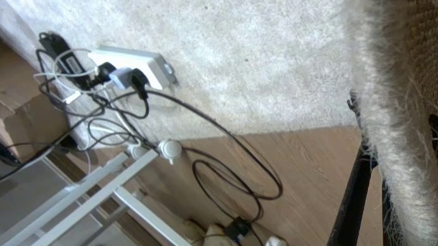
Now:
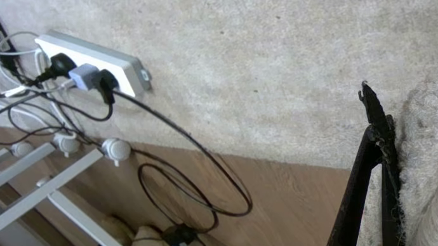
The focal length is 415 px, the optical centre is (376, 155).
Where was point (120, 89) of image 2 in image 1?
[150, 84]
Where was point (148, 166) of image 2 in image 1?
[199, 162]
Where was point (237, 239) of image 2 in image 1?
[282, 225]
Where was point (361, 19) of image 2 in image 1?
out of view
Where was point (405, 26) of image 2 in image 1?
out of view
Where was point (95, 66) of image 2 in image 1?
[129, 67]
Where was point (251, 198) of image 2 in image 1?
[279, 178]
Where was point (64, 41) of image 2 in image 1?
[108, 51]
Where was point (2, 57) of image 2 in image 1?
[76, 79]
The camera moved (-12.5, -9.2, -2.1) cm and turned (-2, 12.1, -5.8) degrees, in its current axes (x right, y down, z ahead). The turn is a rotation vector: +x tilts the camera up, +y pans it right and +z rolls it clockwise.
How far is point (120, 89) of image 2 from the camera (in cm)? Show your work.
In image 1: (150, 84)
Lens distortion: small
With the camera's turn undone = (150, 84) rotated by (2, -12.1, 5.8) degrees = (28, 25)
Parallax in x = 28 - 120 = -92 px
Pixels from centre = 28 - 376 = -348 px
Depth = (focal length * move right - pixels from centre * move ahead) / parallax = (415 * (-12.5) - (-348) * (-2.1)) / (-92) = (-5187.5 - 730.8) / (-92) = -5918.3 / (-92) = 64.3 cm
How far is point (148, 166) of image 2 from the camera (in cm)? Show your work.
In image 1: (199, 162)
Lens distortion: small
With the camera's turn undone = (199, 162) rotated by (2, -12.1, 5.8) degrees = (84, 122)
Parallax in x = 84 - 148 = -64 px
Pixels from centre = 84 - 376 = -292 px
Depth = (focal length * move right - pixels from centre * move ahead) / parallax = (415 * (-12.5) - (-292) * (-2.1)) / (-64) = (-5187.5 - 613.2) / (-64) = -5800.7 / (-64) = 90.6 cm
